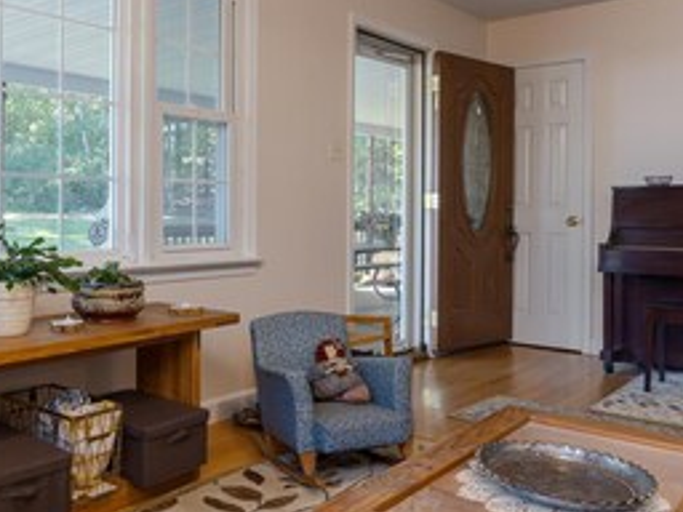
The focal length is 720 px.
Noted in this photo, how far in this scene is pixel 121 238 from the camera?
10.6ft

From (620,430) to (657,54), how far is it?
4085 mm

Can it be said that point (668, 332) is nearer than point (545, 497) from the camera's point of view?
No

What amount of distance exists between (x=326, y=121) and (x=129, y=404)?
7.30 feet

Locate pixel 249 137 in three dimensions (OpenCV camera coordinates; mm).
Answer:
(-517, -640, 3843)

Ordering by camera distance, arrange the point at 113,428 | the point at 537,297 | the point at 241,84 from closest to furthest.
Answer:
the point at 113,428, the point at 241,84, the point at 537,297

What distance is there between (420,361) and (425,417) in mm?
1371

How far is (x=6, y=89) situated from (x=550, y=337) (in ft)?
15.2

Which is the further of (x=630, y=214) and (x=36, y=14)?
(x=630, y=214)

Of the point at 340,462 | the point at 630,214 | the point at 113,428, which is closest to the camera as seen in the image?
the point at 113,428

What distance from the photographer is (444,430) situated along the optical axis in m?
3.66

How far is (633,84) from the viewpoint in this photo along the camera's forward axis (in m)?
5.68

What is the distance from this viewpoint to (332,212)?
4463 millimetres

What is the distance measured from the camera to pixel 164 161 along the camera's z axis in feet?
11.3

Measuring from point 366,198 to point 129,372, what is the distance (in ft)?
7.85

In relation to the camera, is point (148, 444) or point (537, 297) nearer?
point (148, 444)

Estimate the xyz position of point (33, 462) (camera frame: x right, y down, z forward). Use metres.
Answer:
(-0.97, 0.65, 2.14)

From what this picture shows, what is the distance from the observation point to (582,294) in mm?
5910

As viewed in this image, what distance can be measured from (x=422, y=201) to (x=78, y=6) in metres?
3.00

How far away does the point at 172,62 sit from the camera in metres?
3.49

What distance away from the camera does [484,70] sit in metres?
5.74

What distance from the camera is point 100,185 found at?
317 centimetres

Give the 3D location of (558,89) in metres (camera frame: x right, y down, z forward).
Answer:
(1.63, -1.31, 6.01)
